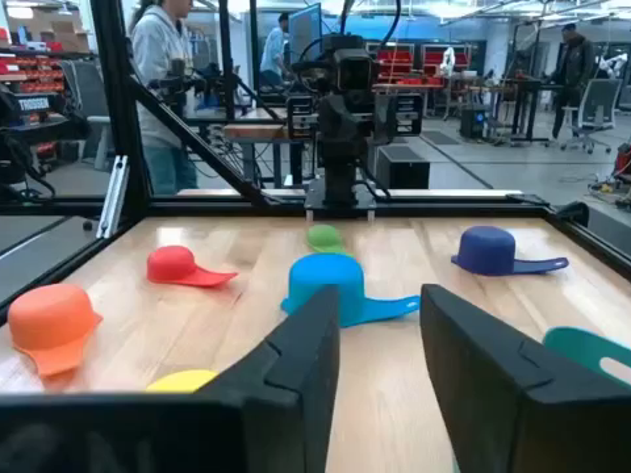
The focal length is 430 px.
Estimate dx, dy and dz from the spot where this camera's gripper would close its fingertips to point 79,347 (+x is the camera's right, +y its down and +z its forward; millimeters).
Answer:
(-230, 83, 291)

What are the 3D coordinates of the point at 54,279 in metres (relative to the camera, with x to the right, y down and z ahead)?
(-0.315, 0.052, 0.537)

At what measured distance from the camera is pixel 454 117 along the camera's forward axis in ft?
17.37

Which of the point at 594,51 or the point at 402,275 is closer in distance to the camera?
the point at 402,275

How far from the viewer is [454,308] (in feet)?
0.29

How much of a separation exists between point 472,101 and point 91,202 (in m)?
5.08

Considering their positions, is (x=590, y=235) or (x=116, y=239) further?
(x=116, y=239)

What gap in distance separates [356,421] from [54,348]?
0.913 ft

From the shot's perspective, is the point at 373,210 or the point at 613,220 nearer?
the point at 373,210

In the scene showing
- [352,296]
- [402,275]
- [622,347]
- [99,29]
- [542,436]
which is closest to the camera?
[542,436]

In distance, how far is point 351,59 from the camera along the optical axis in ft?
1.84

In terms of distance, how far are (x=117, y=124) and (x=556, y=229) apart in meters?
0.74

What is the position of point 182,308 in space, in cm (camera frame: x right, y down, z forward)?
(-14.4, 7.8, 47.5)

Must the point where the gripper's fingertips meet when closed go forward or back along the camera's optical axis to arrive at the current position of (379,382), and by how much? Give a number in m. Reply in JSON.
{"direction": "forward", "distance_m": 0.246}

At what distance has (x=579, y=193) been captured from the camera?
3.34 m

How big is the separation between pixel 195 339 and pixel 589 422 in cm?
40.9

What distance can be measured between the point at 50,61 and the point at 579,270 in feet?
15.77

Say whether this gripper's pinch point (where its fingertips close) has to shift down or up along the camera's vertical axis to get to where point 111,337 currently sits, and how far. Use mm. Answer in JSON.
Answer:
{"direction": "down", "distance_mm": 80}

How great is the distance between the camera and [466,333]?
0.07 metres

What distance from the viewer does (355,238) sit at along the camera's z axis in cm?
66.0

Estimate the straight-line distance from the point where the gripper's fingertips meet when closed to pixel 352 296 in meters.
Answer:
0.32

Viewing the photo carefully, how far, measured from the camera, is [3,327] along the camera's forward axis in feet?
1.44

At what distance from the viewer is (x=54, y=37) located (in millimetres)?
4369

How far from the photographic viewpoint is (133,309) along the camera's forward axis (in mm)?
474

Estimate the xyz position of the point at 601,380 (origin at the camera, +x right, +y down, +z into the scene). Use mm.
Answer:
(41, 21, 59)

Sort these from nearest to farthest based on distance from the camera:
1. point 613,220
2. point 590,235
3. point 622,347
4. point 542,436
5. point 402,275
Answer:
point 542,436 < point 622,347 < point 402,275 < point 590,235 < point 613,220

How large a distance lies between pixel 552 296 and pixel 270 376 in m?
0.51
